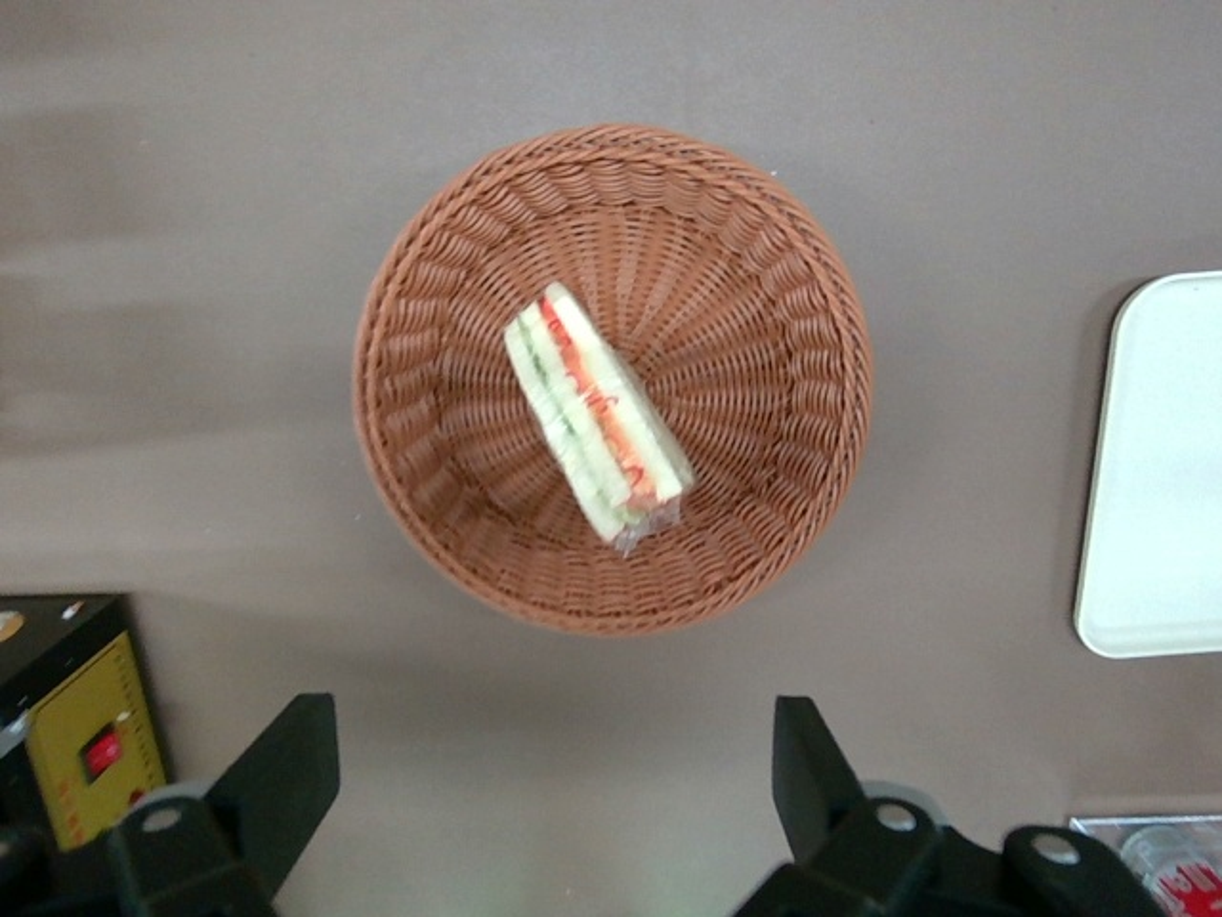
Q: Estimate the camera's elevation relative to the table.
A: 46.3 centimeters
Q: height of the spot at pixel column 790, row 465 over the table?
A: 2.8 centimeters
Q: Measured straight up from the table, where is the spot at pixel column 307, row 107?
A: 0.0 centimeters
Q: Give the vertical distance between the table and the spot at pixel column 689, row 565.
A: 3.0 centimeters
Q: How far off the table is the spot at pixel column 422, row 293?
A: 3.7 centimeters
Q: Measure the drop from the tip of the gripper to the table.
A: 32.4 centimeters
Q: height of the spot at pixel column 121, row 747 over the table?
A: 4.8 centimeters
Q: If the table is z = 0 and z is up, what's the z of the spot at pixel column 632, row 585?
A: 3.3 centimeters
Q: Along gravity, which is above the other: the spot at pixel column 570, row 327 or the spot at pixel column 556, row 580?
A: the spot at pixel column 570, row 327
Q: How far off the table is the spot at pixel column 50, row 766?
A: 10.4 centimeters
